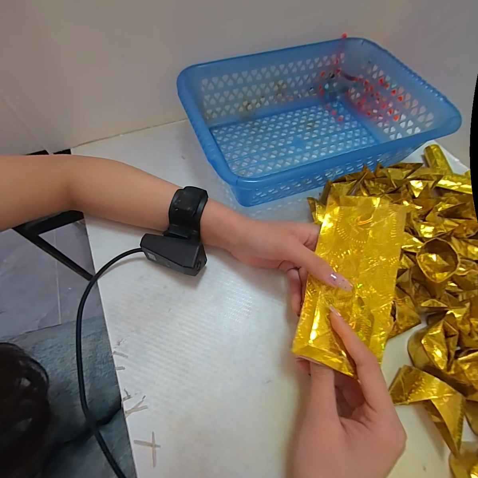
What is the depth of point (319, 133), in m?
0.317
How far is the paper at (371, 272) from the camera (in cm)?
20.9
